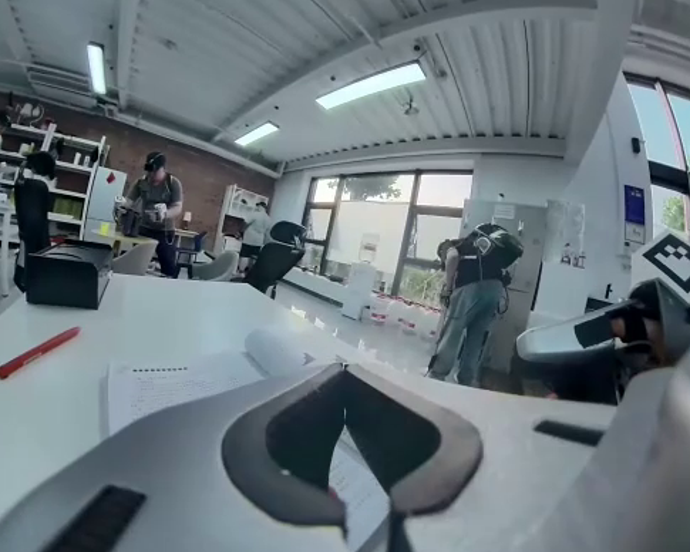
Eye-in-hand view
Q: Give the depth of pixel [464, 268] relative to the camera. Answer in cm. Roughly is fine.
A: Around 158 cm
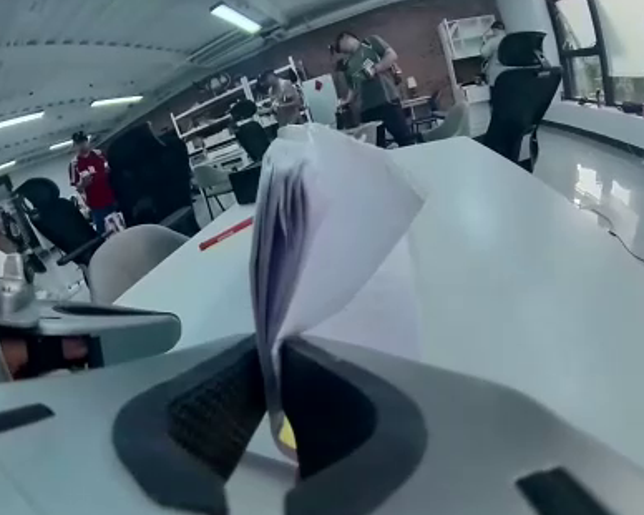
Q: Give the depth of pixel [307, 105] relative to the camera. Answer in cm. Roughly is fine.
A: Around 365 cm
